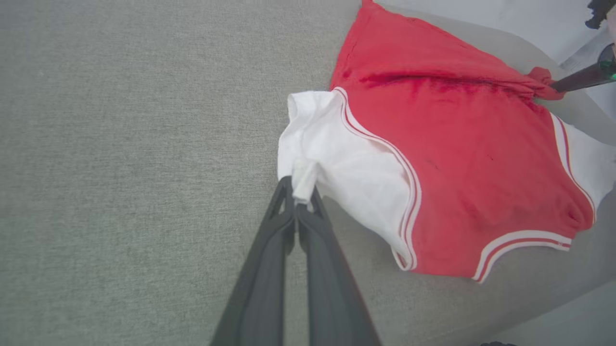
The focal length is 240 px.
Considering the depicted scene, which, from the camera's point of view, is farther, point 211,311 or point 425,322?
point 425,322

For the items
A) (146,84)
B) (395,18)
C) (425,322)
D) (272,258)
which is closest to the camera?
(272,258)

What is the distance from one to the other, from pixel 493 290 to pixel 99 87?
377 mm

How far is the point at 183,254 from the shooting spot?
0.502 ft

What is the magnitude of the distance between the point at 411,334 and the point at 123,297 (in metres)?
0.194

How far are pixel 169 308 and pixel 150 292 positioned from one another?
15 millimetres

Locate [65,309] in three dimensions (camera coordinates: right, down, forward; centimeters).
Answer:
(-14.0, 8.4, 12.7)

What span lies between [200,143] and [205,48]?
0.116m

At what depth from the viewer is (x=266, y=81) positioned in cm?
23.1

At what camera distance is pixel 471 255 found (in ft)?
0.626

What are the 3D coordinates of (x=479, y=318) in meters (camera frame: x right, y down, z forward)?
(0.142, 0.126, 0.185)

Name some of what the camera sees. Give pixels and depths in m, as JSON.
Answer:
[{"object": "grey-green fabric-covered counter", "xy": [120, 168], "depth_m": 0.164}]

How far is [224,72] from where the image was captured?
0.740 feet

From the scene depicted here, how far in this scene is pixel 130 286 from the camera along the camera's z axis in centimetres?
14.0

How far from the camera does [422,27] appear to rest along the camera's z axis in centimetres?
32.4

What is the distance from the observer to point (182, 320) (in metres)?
0.140

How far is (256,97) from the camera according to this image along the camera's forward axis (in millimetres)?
218

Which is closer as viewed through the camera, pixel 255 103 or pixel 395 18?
pixel 255 103
